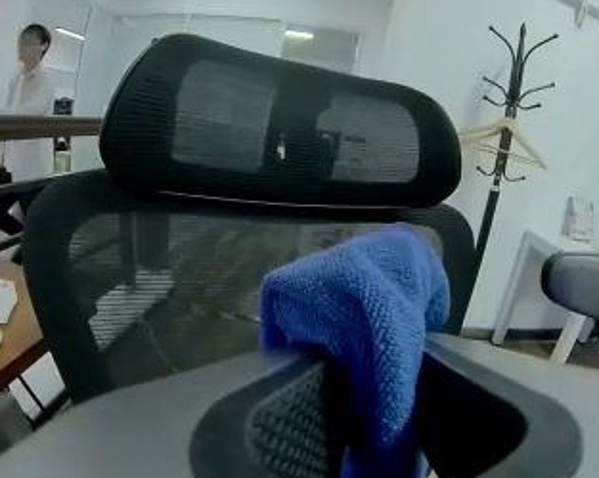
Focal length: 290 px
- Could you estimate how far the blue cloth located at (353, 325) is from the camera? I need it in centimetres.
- About 7.8 cm.
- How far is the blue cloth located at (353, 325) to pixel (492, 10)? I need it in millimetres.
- About 1724 mm.
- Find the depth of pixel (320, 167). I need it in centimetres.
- About 30.0 cm.
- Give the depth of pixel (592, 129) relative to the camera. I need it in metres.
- About 1.003 m.
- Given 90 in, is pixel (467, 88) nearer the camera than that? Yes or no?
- Yes.
